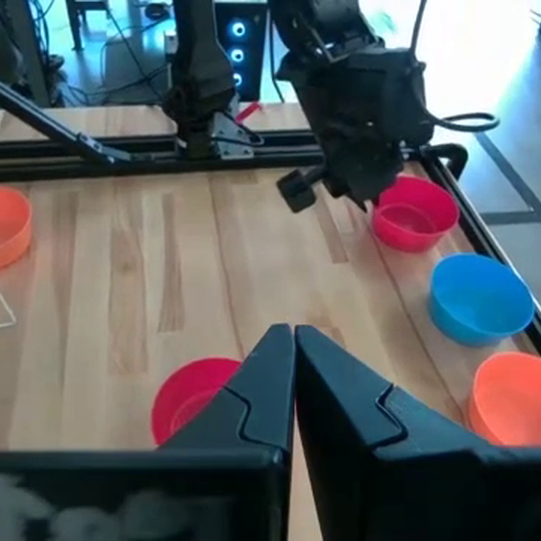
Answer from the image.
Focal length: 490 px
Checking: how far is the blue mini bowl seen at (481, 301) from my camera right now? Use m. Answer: about 0.61 meters
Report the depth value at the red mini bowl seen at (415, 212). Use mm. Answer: about 712 millimeters
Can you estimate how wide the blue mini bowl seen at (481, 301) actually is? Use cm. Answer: about 12 centimeters
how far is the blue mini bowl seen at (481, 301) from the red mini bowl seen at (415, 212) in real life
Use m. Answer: about 0.17 meters
